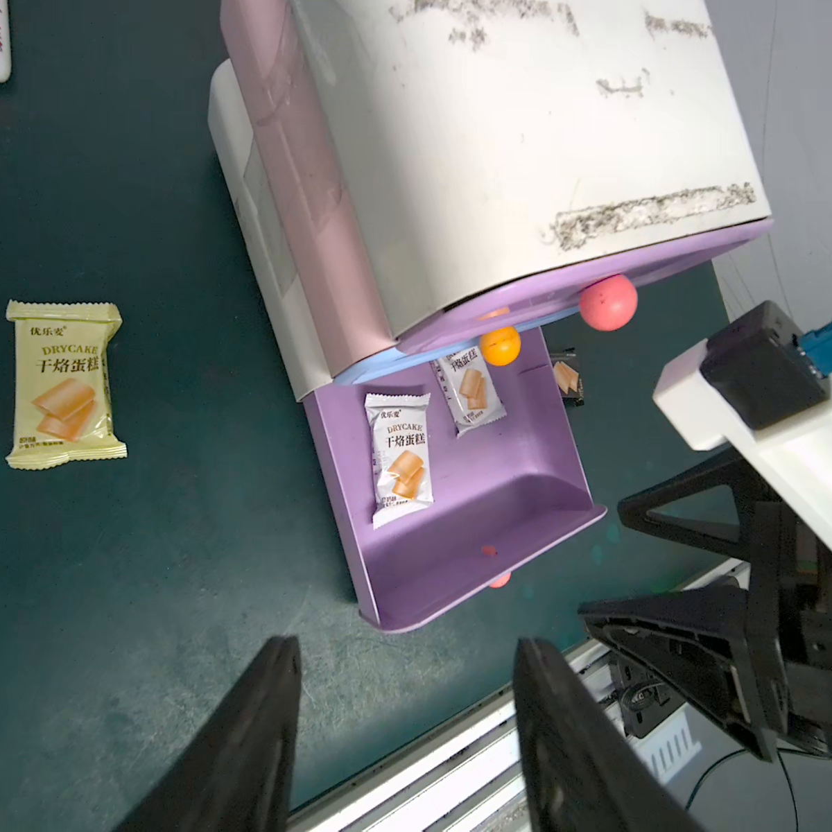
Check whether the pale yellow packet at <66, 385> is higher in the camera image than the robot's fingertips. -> yes
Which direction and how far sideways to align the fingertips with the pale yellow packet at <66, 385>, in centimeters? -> 19.0 centimeters to the left
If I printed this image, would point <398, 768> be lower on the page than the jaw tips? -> yes
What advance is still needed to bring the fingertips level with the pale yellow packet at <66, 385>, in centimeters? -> 17.3 centimeters
